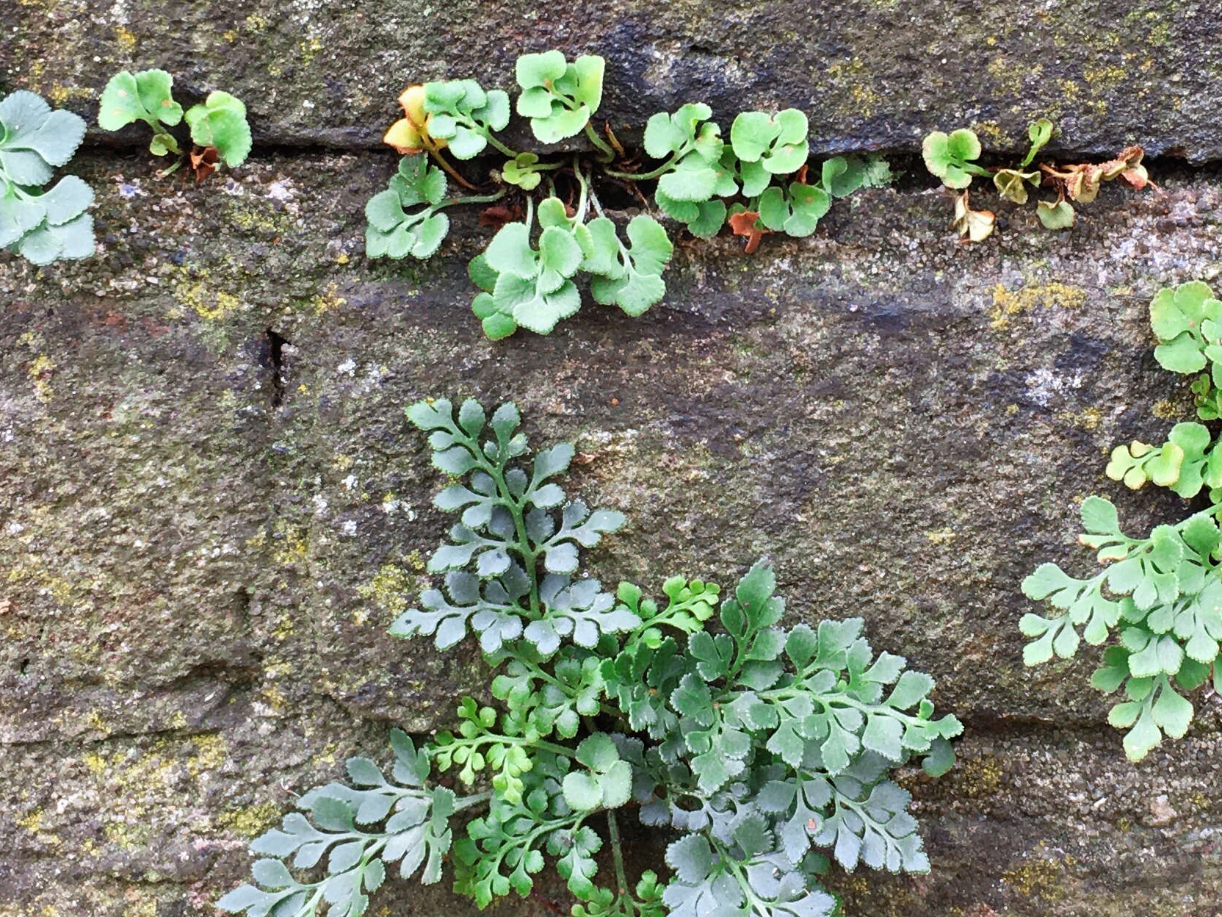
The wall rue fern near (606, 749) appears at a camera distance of 41.9 centimeters.
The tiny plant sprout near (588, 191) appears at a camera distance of 41.2 centimeters.
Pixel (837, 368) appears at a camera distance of 42.3 centimeters.
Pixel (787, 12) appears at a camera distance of 40.2 centimeters.
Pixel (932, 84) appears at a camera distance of 40.9 centimeters.
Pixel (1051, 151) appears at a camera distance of 41.6 centimeters.
